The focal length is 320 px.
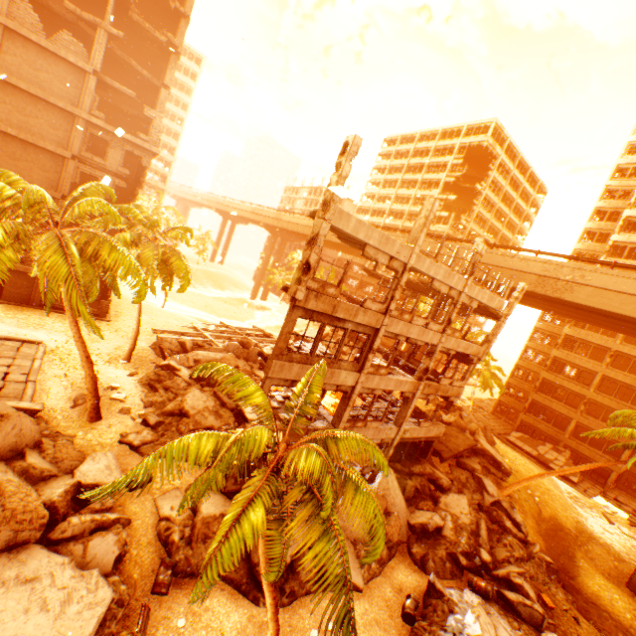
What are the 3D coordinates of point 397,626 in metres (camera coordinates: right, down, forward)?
(2.91, 11.36, 11.70)

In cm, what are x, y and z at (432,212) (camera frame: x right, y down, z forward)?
(506, -466, 1402)

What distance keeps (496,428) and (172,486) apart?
41026 mm

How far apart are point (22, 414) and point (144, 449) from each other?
4868 mm

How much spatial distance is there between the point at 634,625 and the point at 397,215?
60955 mm

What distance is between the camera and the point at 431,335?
17.2 metres

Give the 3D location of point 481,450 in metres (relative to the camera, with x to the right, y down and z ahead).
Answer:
(12.78, 10.37, 24.86)

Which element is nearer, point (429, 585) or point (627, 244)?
point (429, 585)

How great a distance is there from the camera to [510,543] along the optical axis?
16.5 meters

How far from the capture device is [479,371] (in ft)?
128

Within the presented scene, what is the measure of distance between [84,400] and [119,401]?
1605mm

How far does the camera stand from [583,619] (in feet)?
49.0

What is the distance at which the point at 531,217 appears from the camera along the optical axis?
212 ft

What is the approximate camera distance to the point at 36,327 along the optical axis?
23266mm

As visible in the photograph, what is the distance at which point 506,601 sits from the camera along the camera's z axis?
13617mm

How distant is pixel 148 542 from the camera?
11289mm

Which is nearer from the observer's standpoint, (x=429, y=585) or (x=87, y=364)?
(x=429, y=585)

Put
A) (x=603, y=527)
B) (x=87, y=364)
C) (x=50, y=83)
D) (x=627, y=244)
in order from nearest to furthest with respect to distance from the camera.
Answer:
(x=87, y=364)
(x=50, y=83)
(x=603, y=527)
(x=627, y=244)

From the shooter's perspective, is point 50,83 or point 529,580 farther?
point 50,83

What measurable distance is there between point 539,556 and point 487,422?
26.2 m

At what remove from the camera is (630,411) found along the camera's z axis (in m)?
19.1

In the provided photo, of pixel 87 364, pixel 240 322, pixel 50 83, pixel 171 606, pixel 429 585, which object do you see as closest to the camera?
pixel 171 606

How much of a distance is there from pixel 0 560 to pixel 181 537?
4.90 meters
